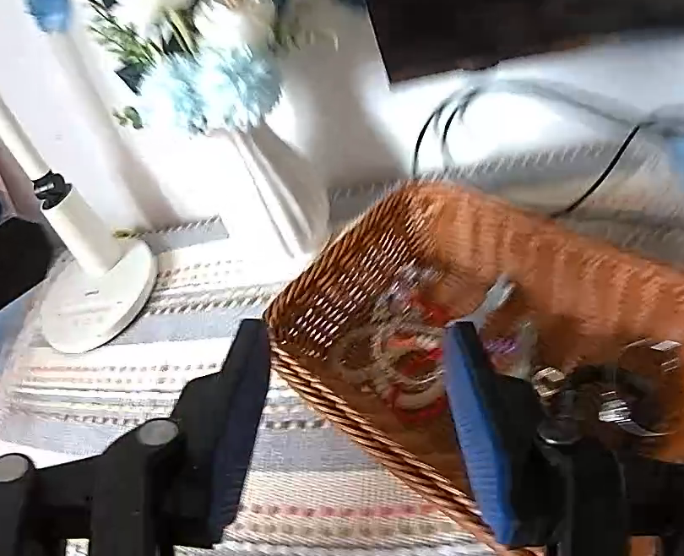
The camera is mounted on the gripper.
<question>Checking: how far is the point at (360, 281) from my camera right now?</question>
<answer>39.8 cm</answer>
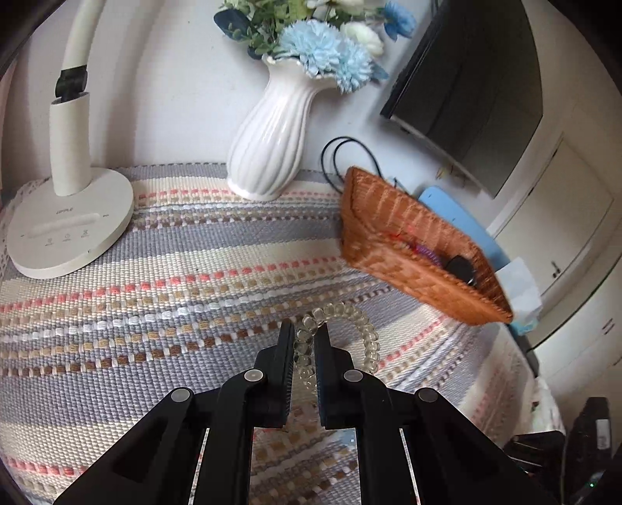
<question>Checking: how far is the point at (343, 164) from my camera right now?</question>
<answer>45.1 cm</answer>
